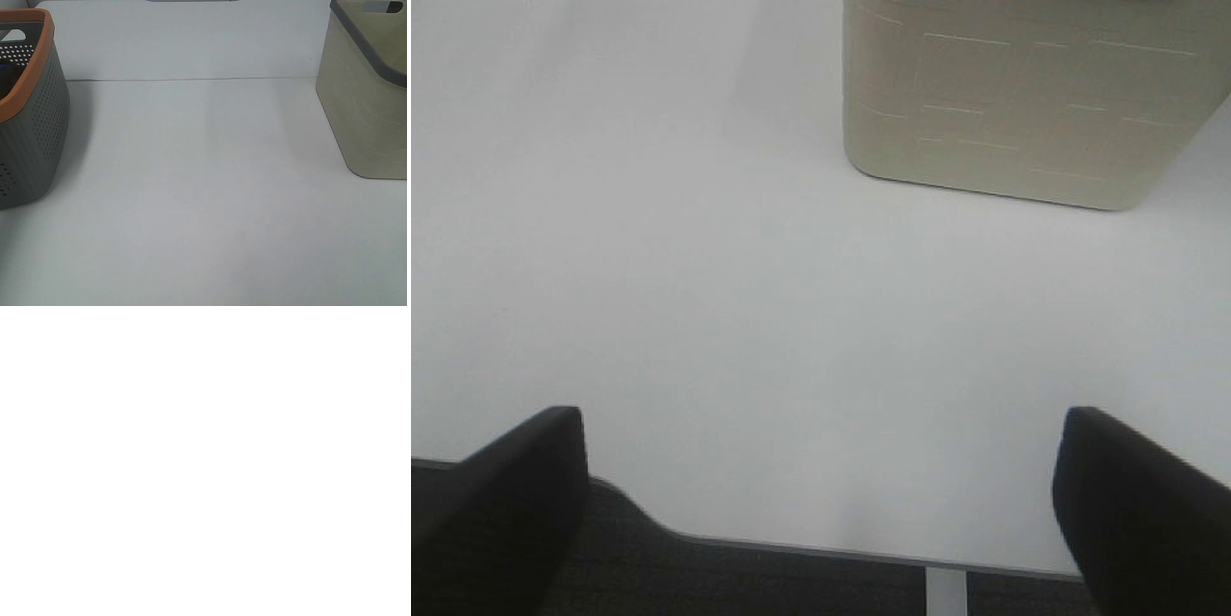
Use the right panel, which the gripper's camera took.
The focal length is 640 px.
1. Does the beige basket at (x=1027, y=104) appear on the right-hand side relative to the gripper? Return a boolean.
true
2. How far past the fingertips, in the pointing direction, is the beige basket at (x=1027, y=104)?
approximately 21.6 cm
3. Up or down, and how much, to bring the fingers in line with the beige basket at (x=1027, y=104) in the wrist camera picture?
up 4.4 cm
